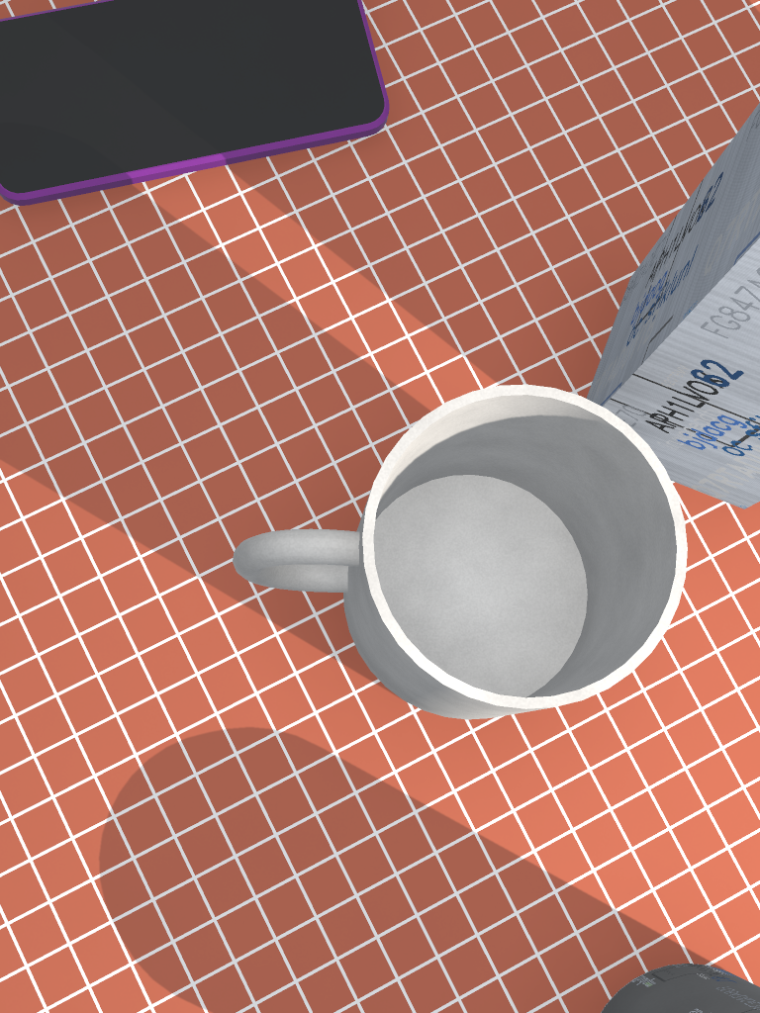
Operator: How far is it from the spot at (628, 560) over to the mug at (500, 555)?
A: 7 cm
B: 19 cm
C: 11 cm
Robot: A
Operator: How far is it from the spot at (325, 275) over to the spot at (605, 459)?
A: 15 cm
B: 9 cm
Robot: A
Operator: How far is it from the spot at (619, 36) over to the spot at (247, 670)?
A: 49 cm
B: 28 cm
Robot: B
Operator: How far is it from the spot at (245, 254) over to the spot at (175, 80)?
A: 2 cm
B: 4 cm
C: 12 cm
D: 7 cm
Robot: D
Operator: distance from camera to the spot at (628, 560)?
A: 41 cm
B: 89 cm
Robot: A
